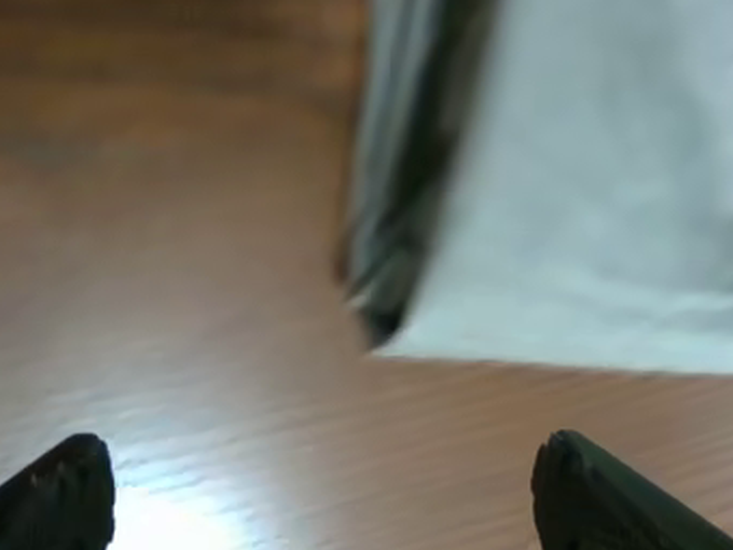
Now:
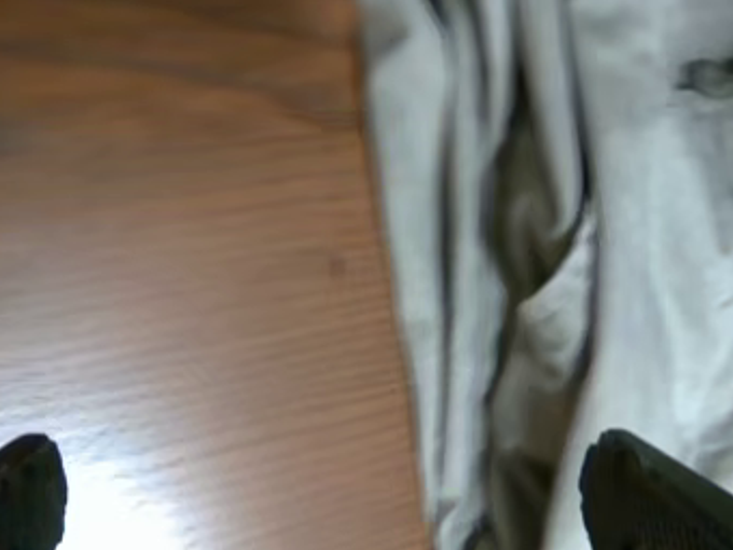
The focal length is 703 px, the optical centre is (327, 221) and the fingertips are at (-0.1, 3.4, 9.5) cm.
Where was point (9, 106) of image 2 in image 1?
[67, 123]
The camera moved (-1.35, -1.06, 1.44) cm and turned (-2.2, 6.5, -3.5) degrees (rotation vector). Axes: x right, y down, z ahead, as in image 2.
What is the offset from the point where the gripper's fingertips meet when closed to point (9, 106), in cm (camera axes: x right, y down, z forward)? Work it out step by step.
Match in image 1: (67, 123)
Lens distortion: small
Without the rotation = (67, 123) rotated by (2.2, -6.5, 3.5) degrees = (-22, 70)
Parallax in y = 70 − 106 = -36 px
Pixels from centre = 70 − 221 = -151 px
Depth = (focal length × move down − pixels from centre × move ahead) / parallax = (703 × (-1.06) − (-151) × 1.44) / (-36) = (-745.18 − (-217.44)) / (-36) = -527.74 / (-36) = 14.7 cm
Right of the camera = (x − centre x) × depth / focal length = (9 − 327) × 14.7 / 703 = -6.6 cm
Down from the camera = (y − centre y) × depth / focal length = (106 − 221) × 14.7 / 703 = -2.4 cm
From the fingertips = (right, down, depth) − fingertips = (-6.6, -2.4, 14.7) − (-0.1, 3.4, 9.5) = (-6.5, -5.8, 5.2) cm
If I closed now, would that point be between the fingertips? no
